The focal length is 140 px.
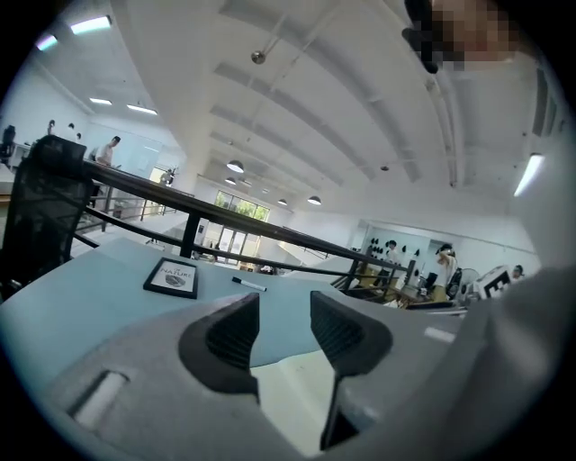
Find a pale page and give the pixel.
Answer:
(288,395)

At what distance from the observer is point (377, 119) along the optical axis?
6.282ft

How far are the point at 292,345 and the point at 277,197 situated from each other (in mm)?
6675

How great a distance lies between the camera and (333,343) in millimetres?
66

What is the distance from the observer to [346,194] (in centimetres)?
511.2

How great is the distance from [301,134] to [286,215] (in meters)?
3.960

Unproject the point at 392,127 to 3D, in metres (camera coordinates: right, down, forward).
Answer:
(2.126, -2.012, 1.935)

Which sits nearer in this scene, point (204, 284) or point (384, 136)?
point (204, 284)

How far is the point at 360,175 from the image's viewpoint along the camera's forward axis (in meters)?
4.142

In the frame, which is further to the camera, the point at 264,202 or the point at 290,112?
the point at 264,202

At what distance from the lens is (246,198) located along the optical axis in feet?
19.940

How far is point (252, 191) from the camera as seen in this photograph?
6.142m

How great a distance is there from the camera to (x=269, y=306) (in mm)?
426

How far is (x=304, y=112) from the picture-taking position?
2.571 metres

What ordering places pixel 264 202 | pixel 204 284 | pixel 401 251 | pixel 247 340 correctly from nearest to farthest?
pixel 247 340, pixel 204 284, pixel 401 251, pixel 264 202

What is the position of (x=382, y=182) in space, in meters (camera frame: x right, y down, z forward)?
(3.258, -1.526, 3.931)

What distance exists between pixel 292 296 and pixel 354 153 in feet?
13.566

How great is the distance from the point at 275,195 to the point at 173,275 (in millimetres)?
6532
